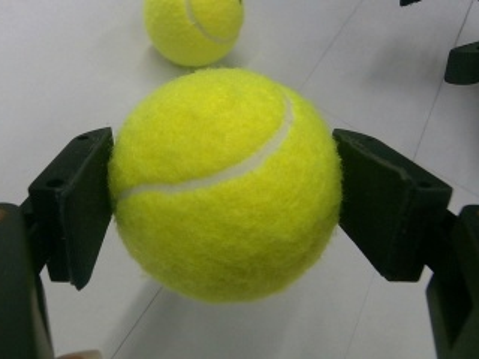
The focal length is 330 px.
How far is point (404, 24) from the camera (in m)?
0.30
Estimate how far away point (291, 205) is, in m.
0.08
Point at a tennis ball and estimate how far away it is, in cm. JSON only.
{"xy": [225, 172], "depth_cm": 7.7}
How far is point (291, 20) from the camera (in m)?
0.28
